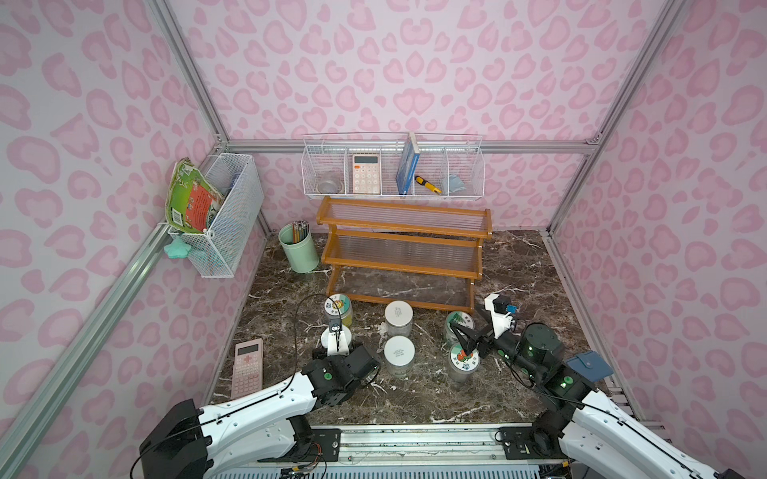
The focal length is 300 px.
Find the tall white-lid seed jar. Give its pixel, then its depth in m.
(398, 315), 0.878 m
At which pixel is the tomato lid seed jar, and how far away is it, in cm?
(463, 367), 78.9 cm
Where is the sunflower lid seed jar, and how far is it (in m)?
(337, 306), 0.912 m
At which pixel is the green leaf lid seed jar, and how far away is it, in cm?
(461, 317), 88.2 cm
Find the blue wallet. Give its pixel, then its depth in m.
(591, 365), 0.857 m
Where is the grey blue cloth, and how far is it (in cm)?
(456, 183), 102.6 cm
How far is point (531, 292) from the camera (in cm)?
104.0
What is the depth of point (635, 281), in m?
0.868
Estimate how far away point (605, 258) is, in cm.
98.1
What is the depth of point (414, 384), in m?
0.846
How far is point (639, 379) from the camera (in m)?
0.853
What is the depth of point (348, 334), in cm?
82.6
